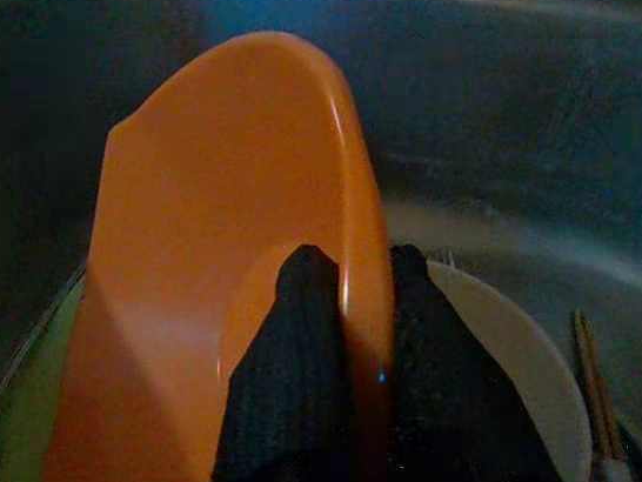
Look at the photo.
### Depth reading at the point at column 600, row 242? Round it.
The camera is separated from the point at column 600, row 242 by 33 cm.

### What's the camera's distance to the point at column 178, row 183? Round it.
Along the camera's viewing axis, the point at column 178, row 183 is 19 cm out.

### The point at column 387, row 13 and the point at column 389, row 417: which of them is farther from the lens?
For the point at column 387, row 13 versus the point at column 389, row 417, the deeper object is the point at column 387, row 13.

